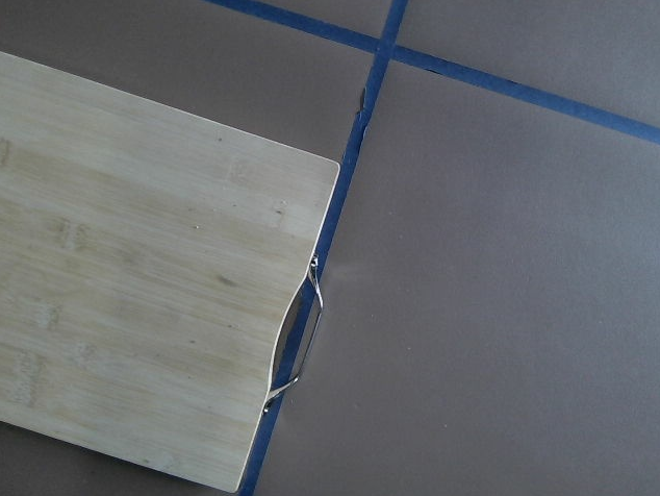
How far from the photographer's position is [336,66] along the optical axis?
331 mm

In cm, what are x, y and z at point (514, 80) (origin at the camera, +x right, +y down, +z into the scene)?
(12.7, -11.5, 33.1)

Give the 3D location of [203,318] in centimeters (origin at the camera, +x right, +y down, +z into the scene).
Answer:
(-8.7, 4.8, 33.1)

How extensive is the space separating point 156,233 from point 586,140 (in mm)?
303

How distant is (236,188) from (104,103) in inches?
4.15

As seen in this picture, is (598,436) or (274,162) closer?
(274,162)

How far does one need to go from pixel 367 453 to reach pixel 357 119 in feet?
0.782

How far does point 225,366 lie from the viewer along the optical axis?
0.333 meters

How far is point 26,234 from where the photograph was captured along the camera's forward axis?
0.328 meters

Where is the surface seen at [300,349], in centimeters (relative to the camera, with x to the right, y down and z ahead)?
(-2.1, 7.2, 34.3)

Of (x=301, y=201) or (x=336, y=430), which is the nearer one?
(x=301, y=201)

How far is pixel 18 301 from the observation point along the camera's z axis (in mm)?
331

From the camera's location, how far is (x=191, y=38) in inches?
12.99

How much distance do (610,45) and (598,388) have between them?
241 millimetres

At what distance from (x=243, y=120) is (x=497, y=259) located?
203 millimetres

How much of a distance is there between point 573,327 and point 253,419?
23.5 centimetres

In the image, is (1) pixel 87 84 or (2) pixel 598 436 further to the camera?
(2) pixel 598 436

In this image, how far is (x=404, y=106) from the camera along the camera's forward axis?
0.332 metres

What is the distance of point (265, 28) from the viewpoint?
0.329m

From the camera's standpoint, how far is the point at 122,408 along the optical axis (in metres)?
0.335

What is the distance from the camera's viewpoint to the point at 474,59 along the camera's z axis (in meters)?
0.330
